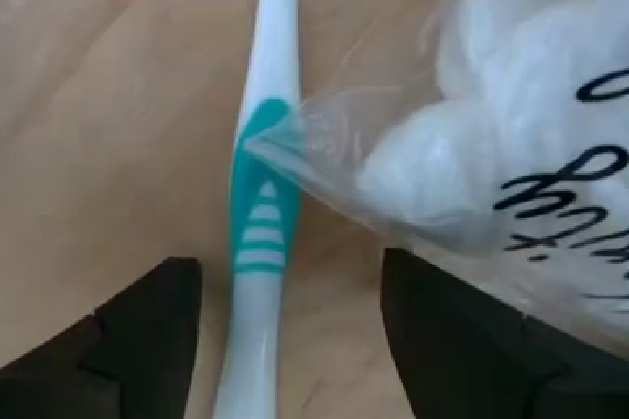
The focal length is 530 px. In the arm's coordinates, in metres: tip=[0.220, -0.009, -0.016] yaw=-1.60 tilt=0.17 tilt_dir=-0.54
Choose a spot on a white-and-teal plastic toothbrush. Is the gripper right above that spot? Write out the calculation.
White-and-teal plastic toothbrush: pixel (264, 204)
Where the gripper would land: (285, 266)
Error right in the picture ≈ -0.005 m
Error up in the picture ≈ 0.015 m
Picture right, in the arm's axes = (cos(yaw), sin(yaw)) = (cos(-1.60), sin(-1.60)) = (-0.029, -1.000)
Picture up, in the arm's axes = (-sin(yaw), cos(yaw)) = (1.000, -0.029)
Move = error right × picture right + error up × picture up = -0.005 × (-0.029, -1.000) + 0.015 × (1.000, -0.029) = (0.015, 0.005) m
Target = tip + move = (0.220, -0.009) + (0.015, 0.005) = (0.235, -0.004) m
Distance to move = √(0.015² + 0.005²) = 0.016 m
Lined up (within 0.02 m)? 0.016 < 0.02, so yes
